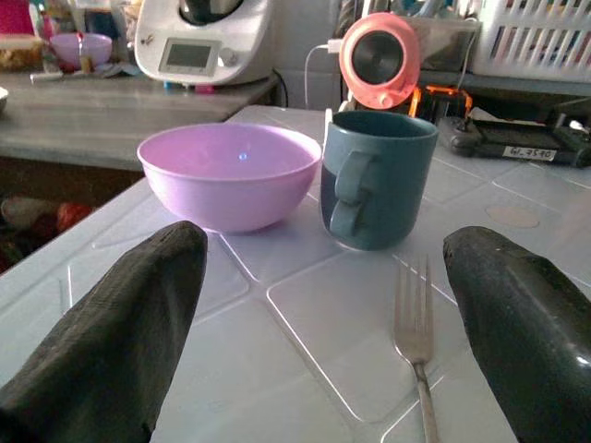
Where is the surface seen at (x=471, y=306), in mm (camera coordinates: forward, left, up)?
(86, -41, -21)

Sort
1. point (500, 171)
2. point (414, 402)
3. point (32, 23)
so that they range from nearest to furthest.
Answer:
point (414, 402)
point (500, 171)
point (32, 23)

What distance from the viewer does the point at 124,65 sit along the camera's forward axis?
0.94m

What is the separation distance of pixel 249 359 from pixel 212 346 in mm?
22

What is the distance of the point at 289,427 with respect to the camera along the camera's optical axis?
0.535ft

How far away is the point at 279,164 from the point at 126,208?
0.14m

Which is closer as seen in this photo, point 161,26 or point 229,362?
point 229,362

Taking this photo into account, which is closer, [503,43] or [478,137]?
[478,137]

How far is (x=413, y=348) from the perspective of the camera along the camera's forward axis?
20.5 cm

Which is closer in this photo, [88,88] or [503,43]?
[503,43]

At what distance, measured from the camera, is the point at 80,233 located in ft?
0.95

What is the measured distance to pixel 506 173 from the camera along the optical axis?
0.47 m

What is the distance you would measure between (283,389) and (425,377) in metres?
0.07

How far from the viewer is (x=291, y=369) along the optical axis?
0.19m

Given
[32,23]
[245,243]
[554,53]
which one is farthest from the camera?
[32,23]

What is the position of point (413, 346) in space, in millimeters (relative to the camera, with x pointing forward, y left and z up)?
(206, -65, -72)

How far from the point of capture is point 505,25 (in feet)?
1.97

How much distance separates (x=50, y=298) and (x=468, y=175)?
436 millimetres

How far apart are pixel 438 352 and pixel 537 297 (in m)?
0.16

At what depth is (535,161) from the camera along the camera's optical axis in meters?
0.50

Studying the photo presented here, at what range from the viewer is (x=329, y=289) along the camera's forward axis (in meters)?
0.25

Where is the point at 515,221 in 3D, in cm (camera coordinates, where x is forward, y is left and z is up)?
(35.2, -20.9, -0.4)

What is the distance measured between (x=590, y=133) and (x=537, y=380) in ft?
1.98
